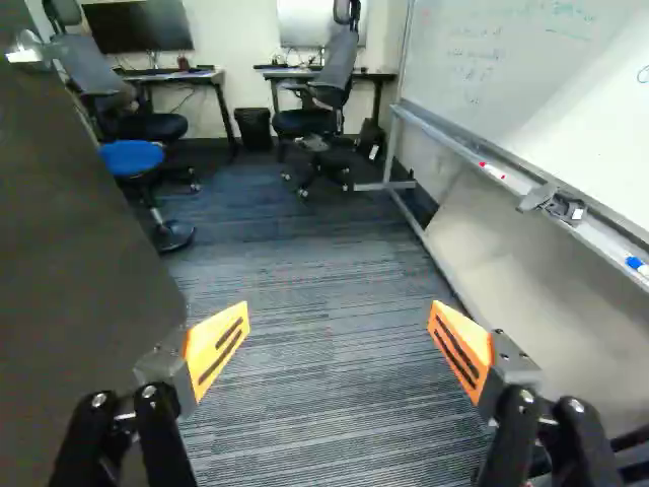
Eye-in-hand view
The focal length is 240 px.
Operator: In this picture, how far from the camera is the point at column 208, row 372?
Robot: Roughly 5.4in
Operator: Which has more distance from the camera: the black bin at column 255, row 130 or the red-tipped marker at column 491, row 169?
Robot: The black bin
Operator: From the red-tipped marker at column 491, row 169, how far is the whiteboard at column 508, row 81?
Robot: Roughly 11.3in
